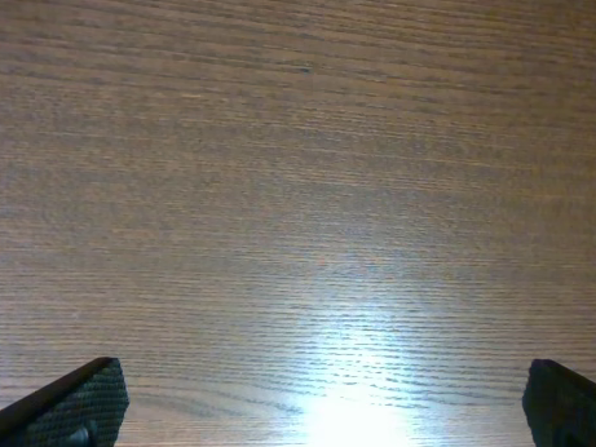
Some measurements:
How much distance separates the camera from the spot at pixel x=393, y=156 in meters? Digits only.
0.201

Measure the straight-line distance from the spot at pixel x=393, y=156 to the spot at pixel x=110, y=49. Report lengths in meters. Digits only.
0.132

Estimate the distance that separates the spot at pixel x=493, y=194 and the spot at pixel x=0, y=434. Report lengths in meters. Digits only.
0.213

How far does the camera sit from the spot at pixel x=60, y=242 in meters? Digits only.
0.199

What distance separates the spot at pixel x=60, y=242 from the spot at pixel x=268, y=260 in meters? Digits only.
0.096

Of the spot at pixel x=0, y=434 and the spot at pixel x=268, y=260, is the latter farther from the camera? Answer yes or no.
Yes.

